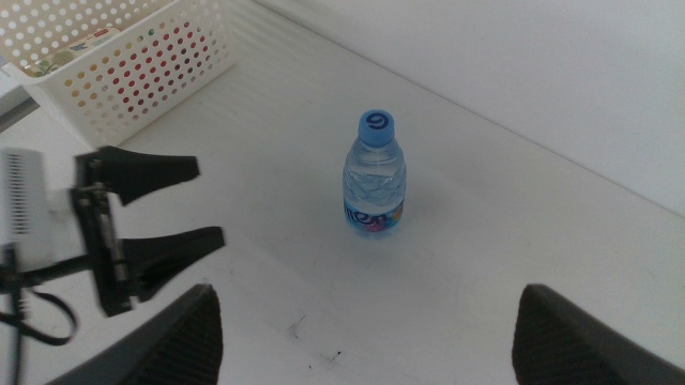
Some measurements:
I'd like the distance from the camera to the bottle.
17.8 inches

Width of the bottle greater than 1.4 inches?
Yes

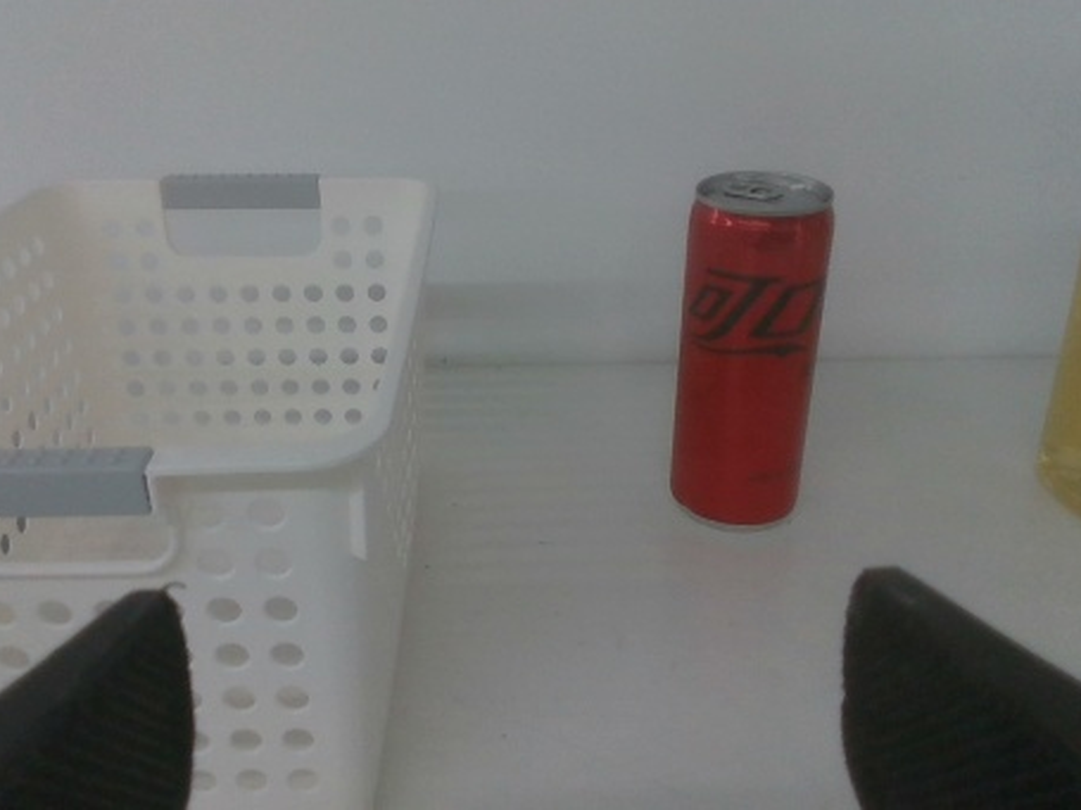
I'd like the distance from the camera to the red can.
15.8 inches

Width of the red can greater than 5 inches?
No

